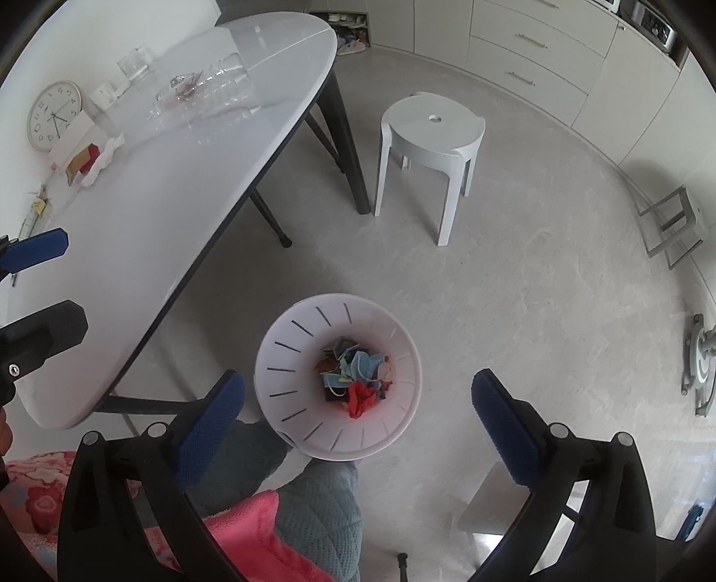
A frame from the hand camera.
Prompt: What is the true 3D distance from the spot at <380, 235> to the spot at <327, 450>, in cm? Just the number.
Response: 79.8

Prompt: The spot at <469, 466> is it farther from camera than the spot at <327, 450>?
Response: Yep.

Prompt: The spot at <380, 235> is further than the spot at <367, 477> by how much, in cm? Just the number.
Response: 23.5

